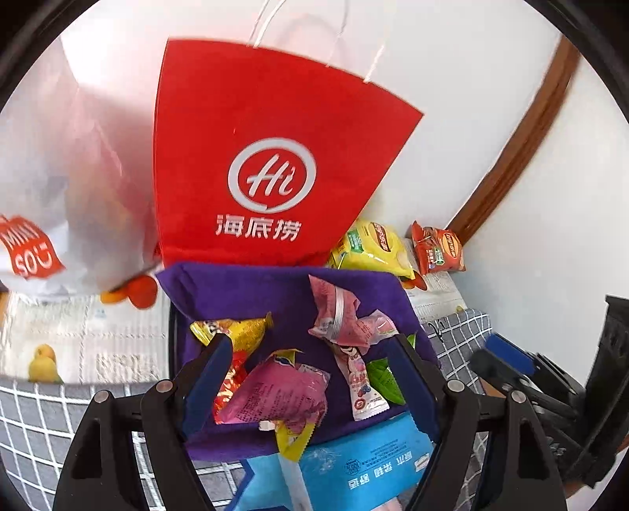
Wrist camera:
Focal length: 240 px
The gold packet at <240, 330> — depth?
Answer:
It's 8.5 inches away.
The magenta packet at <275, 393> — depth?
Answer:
It's 6.4 inches away.
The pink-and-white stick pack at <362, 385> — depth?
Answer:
It's 9.8 inches away.
